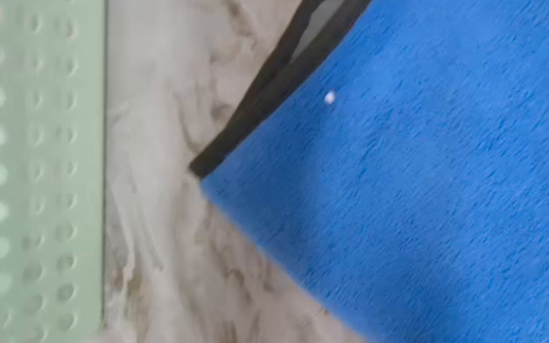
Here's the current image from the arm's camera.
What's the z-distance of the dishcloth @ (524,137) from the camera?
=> 135 millimetres
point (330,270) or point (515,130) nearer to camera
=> point (515,130)
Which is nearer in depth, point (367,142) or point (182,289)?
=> point (367,142)
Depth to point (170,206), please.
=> 235 millimetres
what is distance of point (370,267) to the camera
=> 171 millimetres
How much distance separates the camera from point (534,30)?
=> 131 millimetres
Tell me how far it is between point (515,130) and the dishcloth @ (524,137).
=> 4 millimetres
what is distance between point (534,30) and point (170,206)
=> 178 millimetres
